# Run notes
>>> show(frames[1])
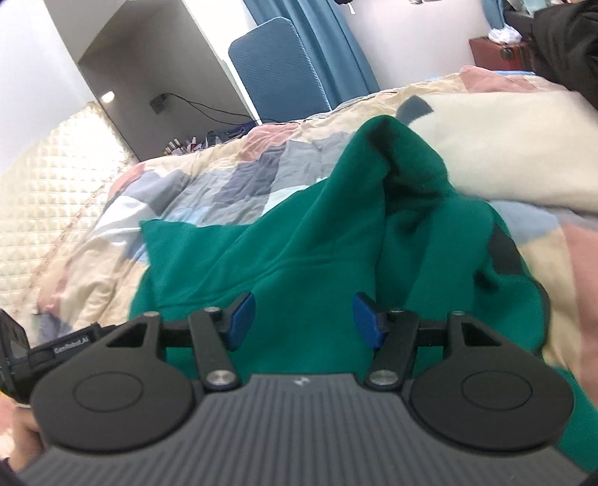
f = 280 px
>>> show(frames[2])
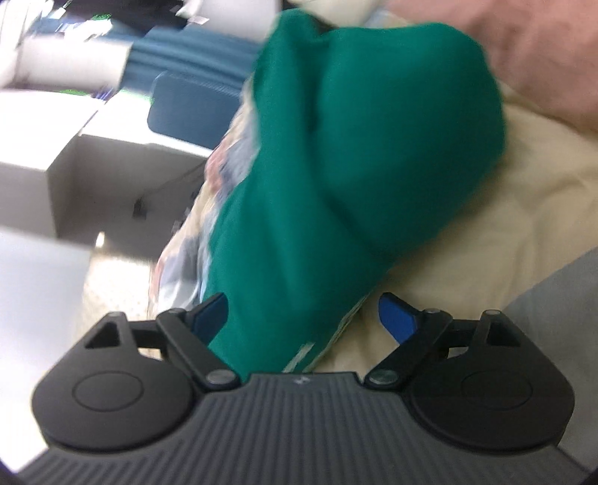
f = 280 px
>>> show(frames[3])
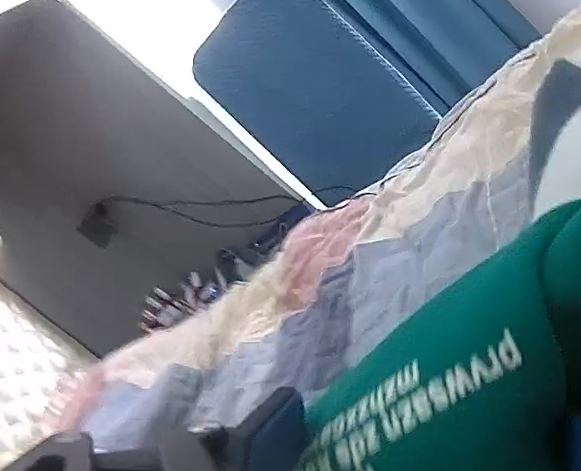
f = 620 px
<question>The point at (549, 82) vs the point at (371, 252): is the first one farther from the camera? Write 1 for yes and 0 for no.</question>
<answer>0</answer>
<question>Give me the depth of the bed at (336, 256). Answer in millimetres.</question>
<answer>735</answer>
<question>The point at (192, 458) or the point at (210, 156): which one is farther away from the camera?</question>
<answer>point at (210, 156)</answer>
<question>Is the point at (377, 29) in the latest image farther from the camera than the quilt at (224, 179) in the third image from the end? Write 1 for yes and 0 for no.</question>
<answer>1</answer>
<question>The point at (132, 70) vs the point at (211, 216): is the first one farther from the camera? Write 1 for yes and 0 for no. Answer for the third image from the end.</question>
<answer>1</answer>
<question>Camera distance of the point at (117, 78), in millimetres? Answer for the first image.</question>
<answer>1073</answer>
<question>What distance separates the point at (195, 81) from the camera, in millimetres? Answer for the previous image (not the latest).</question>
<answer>1176</answer>
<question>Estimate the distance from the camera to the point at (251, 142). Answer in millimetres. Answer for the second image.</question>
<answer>566</answer>
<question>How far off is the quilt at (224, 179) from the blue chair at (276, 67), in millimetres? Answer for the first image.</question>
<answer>845</answer>
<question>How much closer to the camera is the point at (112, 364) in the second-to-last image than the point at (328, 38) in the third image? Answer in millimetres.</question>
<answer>1306</answer>
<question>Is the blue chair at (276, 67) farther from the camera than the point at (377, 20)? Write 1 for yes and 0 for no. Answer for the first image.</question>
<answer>0</answer>
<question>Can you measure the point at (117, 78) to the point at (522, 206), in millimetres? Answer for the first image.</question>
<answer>1711</answer>
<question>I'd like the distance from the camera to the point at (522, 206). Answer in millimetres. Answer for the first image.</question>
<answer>221</answer>
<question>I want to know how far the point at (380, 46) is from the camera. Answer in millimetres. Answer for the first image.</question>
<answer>1714</answer>
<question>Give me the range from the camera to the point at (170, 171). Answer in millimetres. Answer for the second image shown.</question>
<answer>1466</answer>
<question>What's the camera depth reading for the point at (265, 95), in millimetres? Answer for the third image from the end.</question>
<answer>1306</answer>
